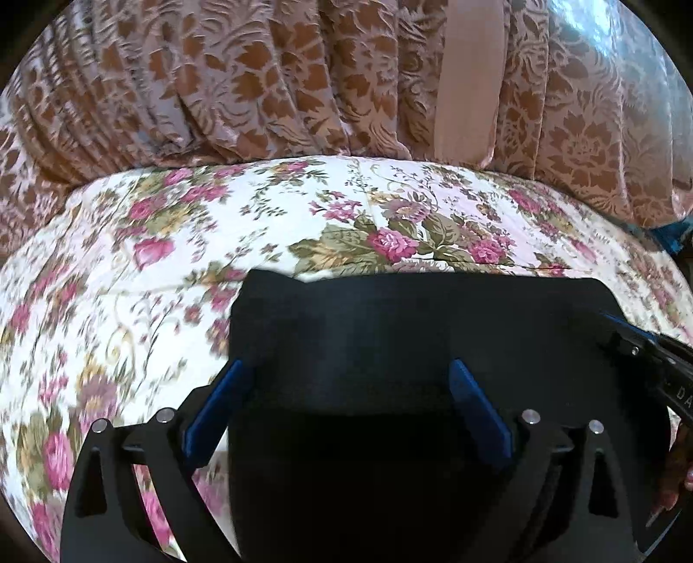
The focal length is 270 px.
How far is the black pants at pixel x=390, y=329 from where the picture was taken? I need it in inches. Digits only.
5.7
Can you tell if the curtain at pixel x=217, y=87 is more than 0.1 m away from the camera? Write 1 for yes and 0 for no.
1
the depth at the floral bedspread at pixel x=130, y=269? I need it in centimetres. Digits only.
21.6
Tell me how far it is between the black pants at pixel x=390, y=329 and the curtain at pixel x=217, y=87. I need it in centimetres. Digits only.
41.6
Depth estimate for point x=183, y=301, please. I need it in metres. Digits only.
0.191
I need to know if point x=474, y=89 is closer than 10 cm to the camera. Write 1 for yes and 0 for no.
0
